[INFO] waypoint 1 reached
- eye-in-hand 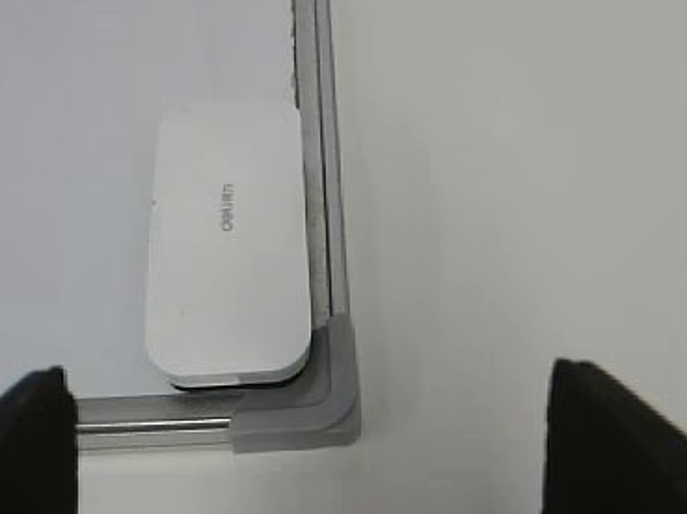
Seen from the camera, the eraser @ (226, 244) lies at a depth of 34.3cm.
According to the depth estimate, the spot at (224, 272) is 33.6cm from the camera.
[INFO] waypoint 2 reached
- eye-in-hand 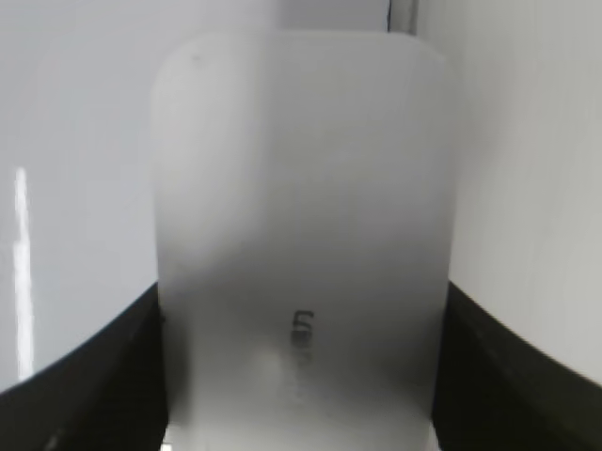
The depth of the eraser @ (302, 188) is 10.3cm.
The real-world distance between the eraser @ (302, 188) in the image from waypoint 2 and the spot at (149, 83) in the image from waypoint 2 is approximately 17.0cm.
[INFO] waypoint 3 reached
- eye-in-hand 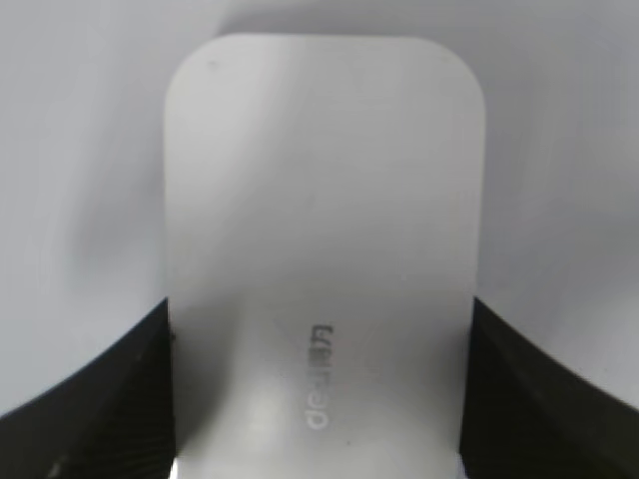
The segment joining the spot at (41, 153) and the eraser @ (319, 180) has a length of 7.7cm.
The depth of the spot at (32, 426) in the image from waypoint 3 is 6.6cm.
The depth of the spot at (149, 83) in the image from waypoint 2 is 24.1cm.
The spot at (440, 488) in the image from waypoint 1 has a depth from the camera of 32.7cm.
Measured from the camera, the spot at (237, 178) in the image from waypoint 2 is 10.2cm away.
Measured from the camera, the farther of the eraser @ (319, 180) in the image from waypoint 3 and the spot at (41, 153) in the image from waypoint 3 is the spot at (41, 153) in the image from waypoint 3.
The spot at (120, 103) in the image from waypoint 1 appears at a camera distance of 42.8cm.
